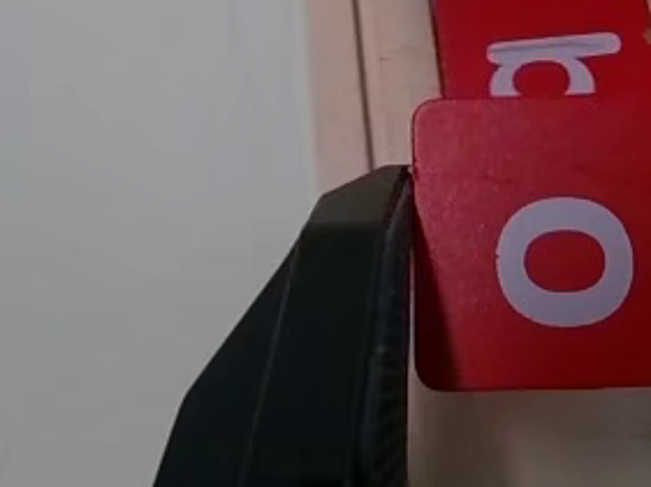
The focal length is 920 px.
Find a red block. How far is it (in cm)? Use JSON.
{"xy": [559, 260], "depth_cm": 9.3}
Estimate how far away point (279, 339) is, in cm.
6.8
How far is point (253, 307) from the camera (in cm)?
7.2
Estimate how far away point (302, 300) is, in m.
0.071
